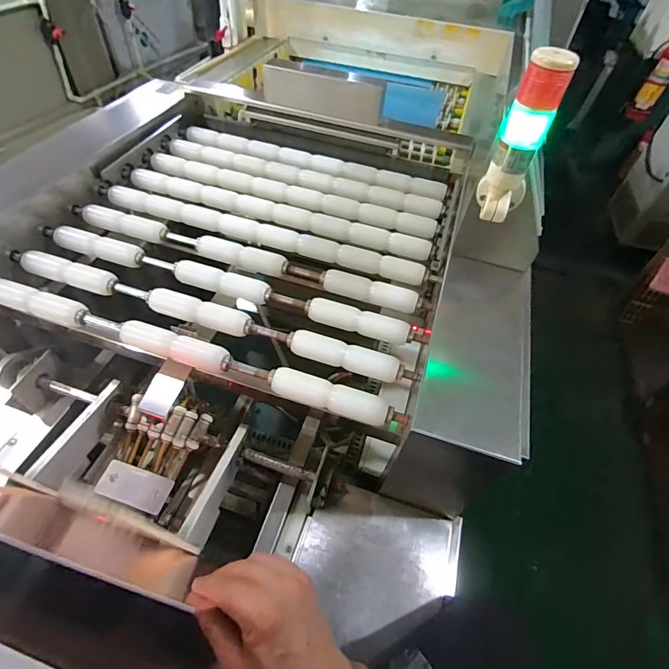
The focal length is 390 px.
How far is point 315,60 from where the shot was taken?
4.981 ft

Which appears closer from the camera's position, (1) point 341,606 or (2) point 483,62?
(1) point 341,606

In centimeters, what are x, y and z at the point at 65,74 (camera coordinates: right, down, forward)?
(-148.0, -143.0, 215.2)

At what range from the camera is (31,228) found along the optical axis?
0.762 meters

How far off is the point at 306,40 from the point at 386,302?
1.288 meters

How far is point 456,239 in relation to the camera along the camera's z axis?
28.85 inches

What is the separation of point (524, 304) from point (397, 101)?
45.27 inches

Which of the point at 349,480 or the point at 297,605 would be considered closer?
the point at 297,605

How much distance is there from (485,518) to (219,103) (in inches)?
66.46

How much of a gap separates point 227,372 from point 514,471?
1282mm

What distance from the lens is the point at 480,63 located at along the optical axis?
132.7 centimetres

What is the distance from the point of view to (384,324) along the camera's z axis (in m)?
0.690

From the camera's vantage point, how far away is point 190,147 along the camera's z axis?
1027mm

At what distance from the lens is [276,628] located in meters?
0.282

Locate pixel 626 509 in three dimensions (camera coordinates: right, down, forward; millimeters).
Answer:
(1161, 695, 1555)

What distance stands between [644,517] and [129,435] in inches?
70.61

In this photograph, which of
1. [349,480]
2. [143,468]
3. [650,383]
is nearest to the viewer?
[143,468]

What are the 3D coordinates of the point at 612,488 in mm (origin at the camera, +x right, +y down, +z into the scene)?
(1211, 674, 1708)

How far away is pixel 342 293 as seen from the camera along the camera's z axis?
2.457ft

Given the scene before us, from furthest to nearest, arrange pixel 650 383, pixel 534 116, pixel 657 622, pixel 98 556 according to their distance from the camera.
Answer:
pixel 650 383
pixel 657 622
pixel 98 556
pixel 534 116

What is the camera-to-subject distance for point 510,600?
1333 millimetres

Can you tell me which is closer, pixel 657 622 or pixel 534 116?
pixel 534 116

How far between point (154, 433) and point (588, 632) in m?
1.642
